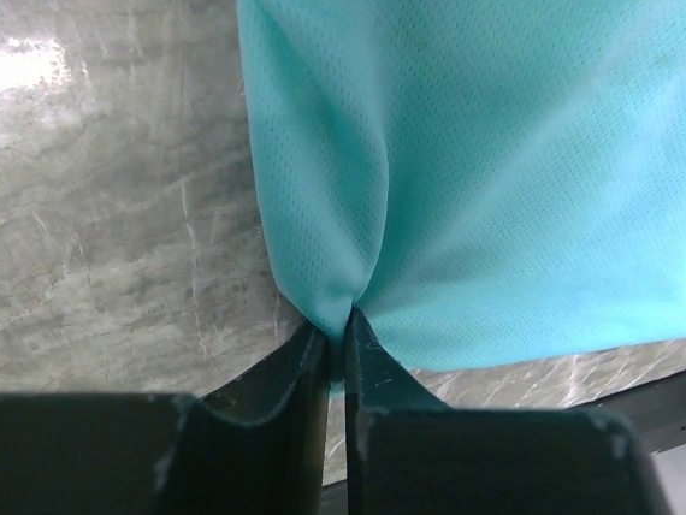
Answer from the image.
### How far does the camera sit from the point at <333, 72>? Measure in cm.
About 10 cm

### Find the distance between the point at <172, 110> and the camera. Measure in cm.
About 10 cm

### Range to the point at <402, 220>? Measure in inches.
About 5 in

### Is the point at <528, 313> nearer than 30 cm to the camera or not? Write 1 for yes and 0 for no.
1

